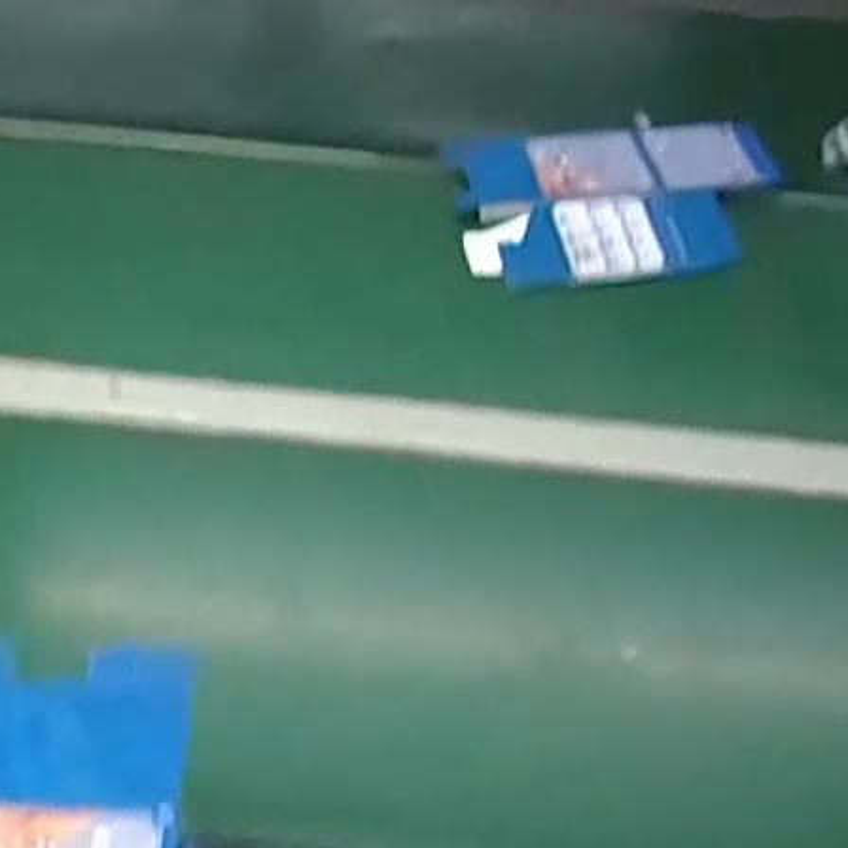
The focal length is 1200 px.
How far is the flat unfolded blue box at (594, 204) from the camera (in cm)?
88.2
